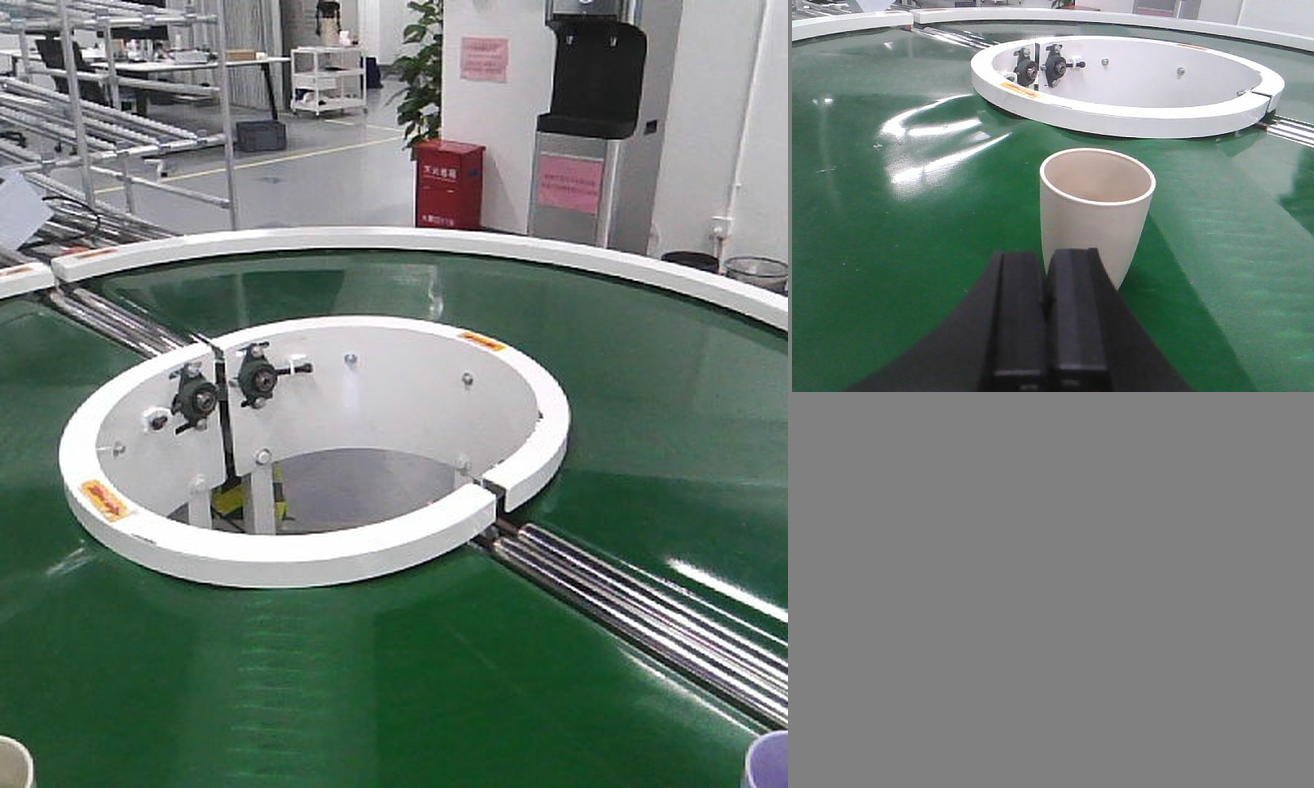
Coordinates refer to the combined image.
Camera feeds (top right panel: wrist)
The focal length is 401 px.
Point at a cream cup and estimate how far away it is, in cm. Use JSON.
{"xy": [1095, 211], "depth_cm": 24.5}
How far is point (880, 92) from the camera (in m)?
0.700
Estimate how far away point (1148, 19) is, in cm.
152.0
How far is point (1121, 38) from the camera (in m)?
1.064
